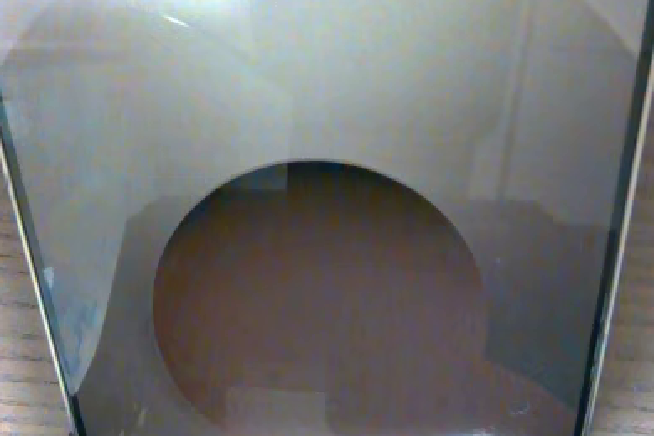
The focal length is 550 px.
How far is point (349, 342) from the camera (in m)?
0.076
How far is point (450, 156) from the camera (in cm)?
6.6
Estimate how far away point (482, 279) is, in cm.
7.2
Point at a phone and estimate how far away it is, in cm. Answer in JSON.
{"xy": [322, 163], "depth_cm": 6.6}
